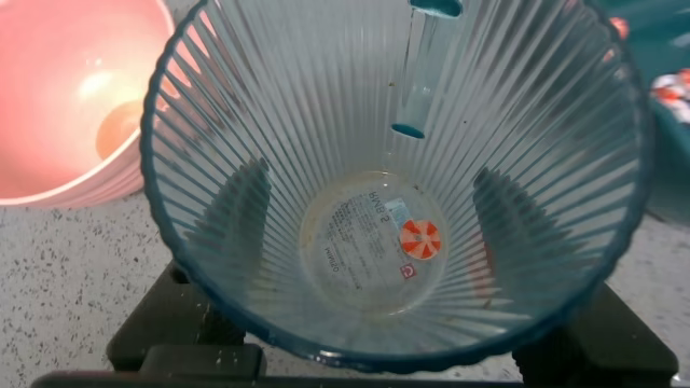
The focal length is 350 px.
Given pixel <106, 183> and pixel <146, 273>, return the one farther from the camera.
pixel <146, 273>
Estimate the real-world distance between pixel <107, 330> and pixel <106, 183>. [meters] Digits only.
0.100
I want to know how far pixel <55, 368> is from the camera. [meters] Digits only.
0.211
Camera-to-pixel <155, 44> range? [meters] Digits only.
0.237
Pixel <107, 330>: less than 0.1 metres from camera? (Y/N)
N
